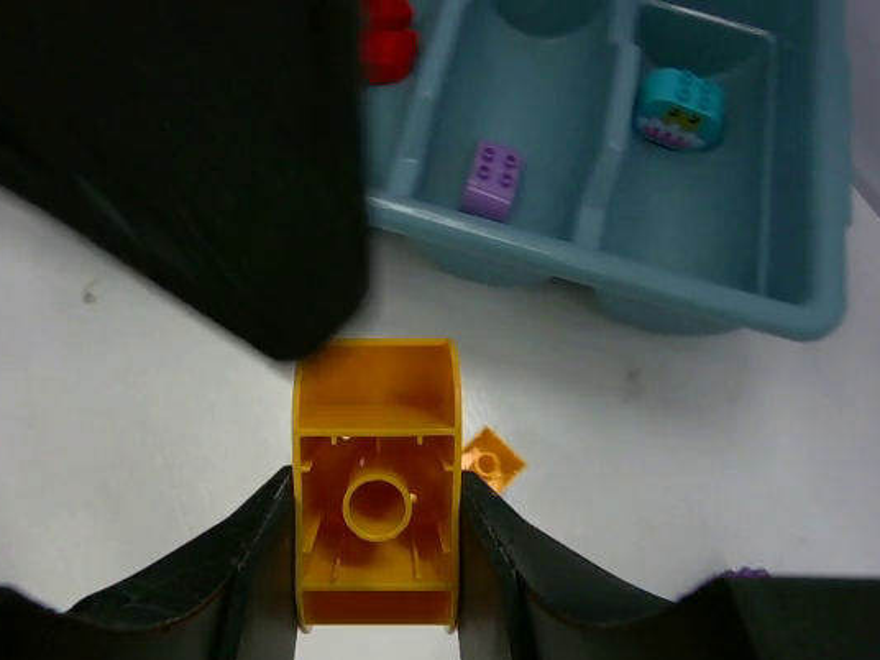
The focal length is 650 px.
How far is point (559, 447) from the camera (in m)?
0.402
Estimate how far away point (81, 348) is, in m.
0.399
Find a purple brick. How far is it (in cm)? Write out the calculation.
Location: (490, 192)
Edge pixels: (470, 174), (516, 189)
Size in the image = sqrt((516 - 470)^2 + (189 - 174)^2) = 48 px
Actual size ≈ 3.2 cm
Depth = focal length * actual size / size in the image = 650 * 3.2 / 48 = 43.3 cm
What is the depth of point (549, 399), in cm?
41.3
